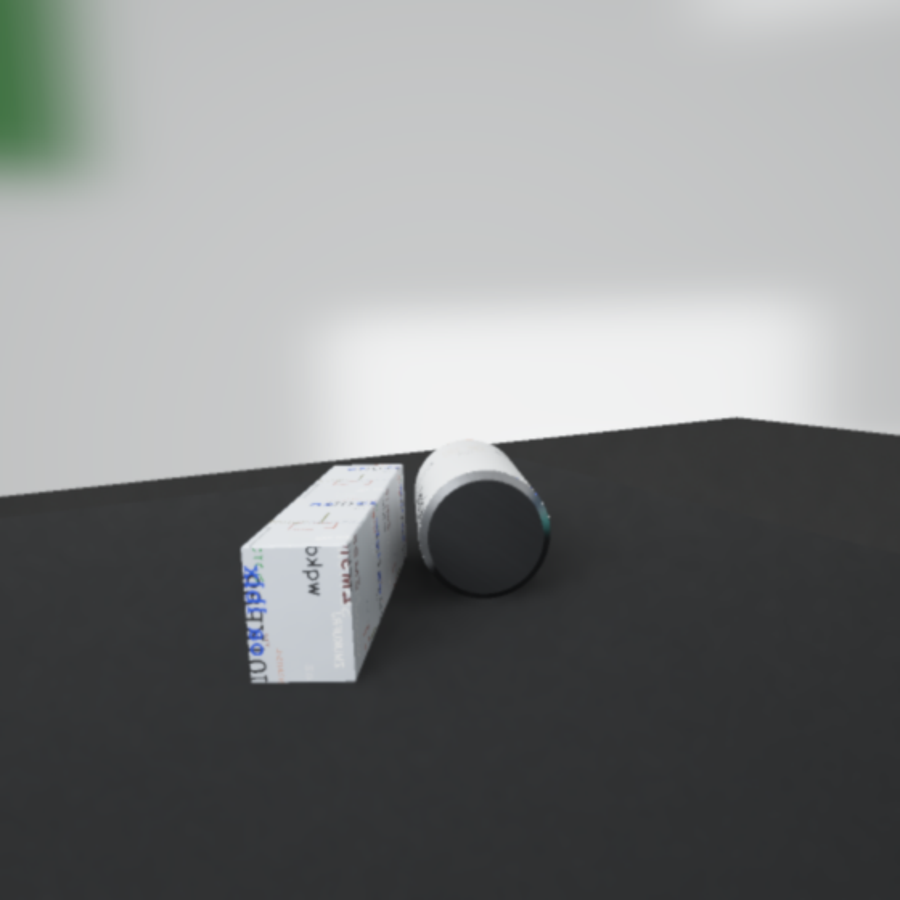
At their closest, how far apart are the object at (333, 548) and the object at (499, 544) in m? 0.007
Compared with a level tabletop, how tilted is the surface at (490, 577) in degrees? 90
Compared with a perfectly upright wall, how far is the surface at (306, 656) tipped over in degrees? 0
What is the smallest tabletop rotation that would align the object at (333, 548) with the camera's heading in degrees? 4
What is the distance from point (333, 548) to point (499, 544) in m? 0.119
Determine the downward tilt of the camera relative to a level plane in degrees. 8
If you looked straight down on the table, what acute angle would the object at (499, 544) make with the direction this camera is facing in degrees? 3
